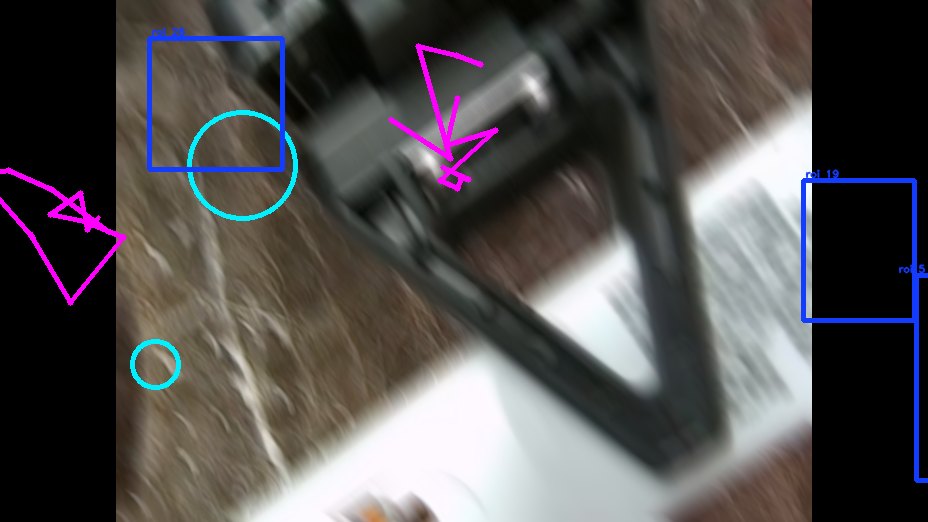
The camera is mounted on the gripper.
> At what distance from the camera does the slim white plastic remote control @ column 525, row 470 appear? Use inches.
5.6 inches
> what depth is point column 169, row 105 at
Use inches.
15.7 inches
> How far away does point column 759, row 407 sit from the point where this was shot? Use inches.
5.6 inches
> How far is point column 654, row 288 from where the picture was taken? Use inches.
5.5 inches
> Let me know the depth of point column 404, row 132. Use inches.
5.1 inches
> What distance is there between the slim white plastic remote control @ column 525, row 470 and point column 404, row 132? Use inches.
2.6 inches
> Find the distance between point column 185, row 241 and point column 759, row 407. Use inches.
11.8 inches
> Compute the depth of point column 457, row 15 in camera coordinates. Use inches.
4.9 inches
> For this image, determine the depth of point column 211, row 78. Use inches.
16.5 inches
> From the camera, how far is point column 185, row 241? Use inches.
14.2 inches
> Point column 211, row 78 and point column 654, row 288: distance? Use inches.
13.8 inches
